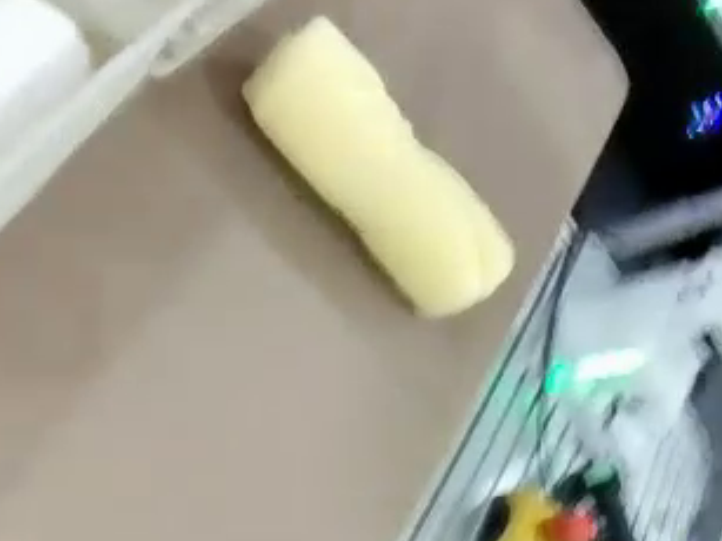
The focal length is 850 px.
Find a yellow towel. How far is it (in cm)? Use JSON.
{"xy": [321, 102], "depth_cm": 49.8}
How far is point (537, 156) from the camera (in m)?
0.76
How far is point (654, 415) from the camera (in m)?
0.98
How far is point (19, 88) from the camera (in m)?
0.34
